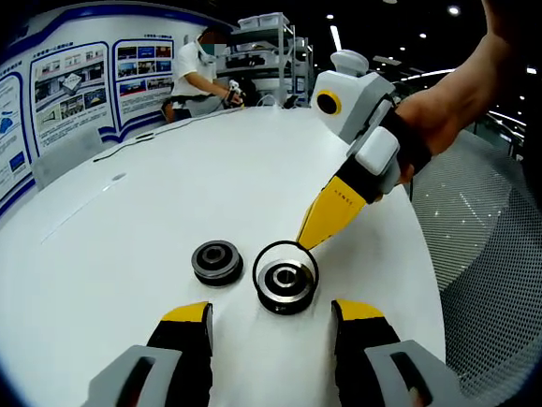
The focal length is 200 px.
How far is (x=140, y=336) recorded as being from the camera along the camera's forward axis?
0.337ft

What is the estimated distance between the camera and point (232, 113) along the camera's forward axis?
47.07 inches

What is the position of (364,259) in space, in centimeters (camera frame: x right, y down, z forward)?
(9.1, 5.4, 17.3)

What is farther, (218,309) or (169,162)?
(169,162)

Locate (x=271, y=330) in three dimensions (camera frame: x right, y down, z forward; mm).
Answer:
(0, 89, 119)

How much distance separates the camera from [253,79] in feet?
7.681

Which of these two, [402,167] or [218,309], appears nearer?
[218,309]

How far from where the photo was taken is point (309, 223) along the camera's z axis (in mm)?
122

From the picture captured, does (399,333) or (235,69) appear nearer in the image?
(399,333)

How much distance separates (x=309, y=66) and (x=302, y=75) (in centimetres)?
30.8

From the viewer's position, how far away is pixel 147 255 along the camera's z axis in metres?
0.177

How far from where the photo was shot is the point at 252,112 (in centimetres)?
117.8

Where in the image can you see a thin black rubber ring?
(284, 242)

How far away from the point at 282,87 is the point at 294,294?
241.7 cm

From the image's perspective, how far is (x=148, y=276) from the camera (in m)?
0.155

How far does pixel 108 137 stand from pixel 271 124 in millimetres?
2000

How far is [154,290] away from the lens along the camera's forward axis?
14.3 cm

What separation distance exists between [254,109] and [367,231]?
4.733ft
